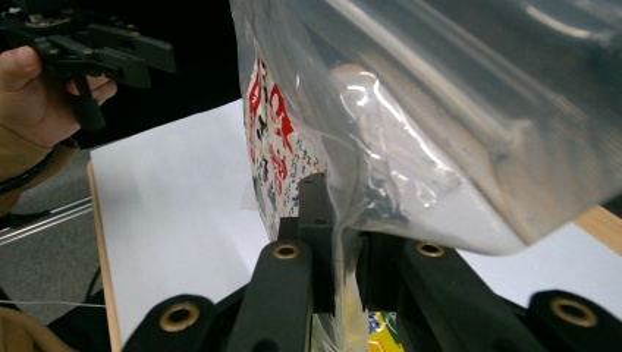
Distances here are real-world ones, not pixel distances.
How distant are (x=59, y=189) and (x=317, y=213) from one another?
1.664m

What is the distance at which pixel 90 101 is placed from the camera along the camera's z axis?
0.293 metres

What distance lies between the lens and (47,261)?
1128 mm

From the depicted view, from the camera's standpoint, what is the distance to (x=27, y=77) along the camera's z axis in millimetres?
248

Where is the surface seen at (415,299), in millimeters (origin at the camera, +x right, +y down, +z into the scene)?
(22, 26, 67)

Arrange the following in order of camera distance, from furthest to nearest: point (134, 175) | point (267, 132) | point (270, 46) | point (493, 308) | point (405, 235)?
point (134, 175) → point (267, 132) → point (270, 46) → point (405, 235) → point (493, 308)

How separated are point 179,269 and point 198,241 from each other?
3.9 cm

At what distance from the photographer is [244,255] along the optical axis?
377 millimetres

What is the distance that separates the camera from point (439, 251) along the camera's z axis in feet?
0.234

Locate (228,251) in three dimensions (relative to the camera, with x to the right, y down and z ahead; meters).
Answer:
(-0.099, 0.090, 0.382)

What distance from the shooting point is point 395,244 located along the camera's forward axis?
7.5 cm

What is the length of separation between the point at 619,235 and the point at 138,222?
594 millimetres

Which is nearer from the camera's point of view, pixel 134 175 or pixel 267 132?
pixel 267 132

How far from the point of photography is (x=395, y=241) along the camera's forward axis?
75 mm

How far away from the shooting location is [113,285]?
0.360 meters

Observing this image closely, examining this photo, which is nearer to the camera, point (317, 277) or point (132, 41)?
point (317, 277)

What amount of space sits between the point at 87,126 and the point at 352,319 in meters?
0.328

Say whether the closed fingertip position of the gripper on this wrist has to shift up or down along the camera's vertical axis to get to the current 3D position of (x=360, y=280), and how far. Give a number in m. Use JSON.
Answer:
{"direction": "down", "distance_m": 0.020}

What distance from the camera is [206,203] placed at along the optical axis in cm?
43.2

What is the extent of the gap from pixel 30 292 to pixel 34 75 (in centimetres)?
117.5

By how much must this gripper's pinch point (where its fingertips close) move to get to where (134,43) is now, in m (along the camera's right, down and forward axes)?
(-0.167, -0.126, 0.171)

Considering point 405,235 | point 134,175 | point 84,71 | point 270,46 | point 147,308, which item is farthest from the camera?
point 134,175

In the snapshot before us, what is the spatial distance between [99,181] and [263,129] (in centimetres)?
41.8

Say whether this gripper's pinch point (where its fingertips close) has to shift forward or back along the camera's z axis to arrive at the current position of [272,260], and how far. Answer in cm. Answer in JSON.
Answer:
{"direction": "back", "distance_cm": 4.4}

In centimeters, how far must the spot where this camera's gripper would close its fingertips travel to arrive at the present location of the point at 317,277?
3.9

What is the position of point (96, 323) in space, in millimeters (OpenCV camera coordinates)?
(-277, 190, 408)

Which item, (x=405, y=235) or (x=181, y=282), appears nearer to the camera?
(x=405, y=235)
